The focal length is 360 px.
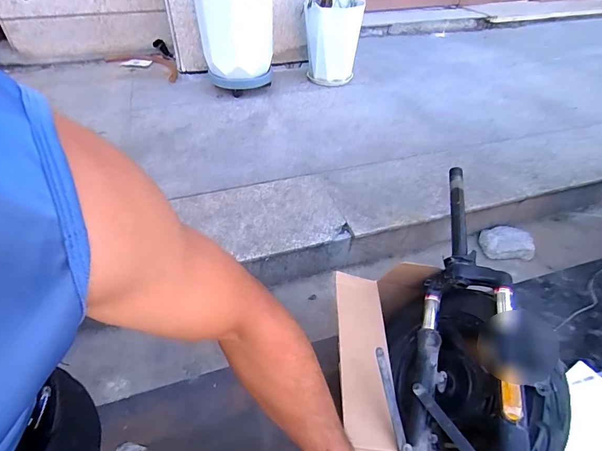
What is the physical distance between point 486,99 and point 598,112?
1.669ft

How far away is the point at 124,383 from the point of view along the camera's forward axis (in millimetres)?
838

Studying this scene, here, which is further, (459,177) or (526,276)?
(526,276)

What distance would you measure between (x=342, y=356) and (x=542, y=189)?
97.7 centimetres

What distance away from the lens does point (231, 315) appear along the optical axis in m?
0.33

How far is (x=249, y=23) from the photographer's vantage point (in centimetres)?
141.1

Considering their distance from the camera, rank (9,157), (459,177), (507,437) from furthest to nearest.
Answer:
(459,177)
(507,437)
(9,157)

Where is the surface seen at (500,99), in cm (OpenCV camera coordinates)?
(88.8, -55.8, 161.3)

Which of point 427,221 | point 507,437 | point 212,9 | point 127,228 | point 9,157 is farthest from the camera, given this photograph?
point 212,9

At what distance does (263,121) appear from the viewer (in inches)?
57.97

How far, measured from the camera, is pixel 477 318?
2.233 feet

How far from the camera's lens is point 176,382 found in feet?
2.79

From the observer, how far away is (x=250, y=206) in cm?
110.5

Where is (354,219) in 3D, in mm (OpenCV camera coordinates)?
(155, -17, 1053)

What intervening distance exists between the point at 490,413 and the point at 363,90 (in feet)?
4.92

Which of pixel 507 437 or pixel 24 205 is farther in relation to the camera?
pixel 507 437

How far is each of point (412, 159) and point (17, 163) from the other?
125.3cm

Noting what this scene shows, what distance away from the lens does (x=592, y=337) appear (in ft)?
3.14

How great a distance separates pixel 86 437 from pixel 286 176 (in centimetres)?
90.9

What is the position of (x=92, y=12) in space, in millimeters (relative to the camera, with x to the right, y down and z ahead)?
(-1045, -1067, 1790)

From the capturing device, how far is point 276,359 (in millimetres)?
383

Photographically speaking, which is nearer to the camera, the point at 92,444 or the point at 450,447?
the point at 92,444

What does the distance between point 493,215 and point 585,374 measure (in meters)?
0.51
